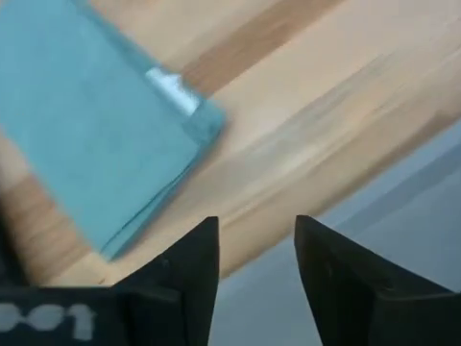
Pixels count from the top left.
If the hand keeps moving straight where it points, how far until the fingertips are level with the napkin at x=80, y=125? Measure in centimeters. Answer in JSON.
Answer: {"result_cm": 12.5}
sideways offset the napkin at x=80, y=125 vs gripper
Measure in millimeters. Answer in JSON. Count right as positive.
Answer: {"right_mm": -119}
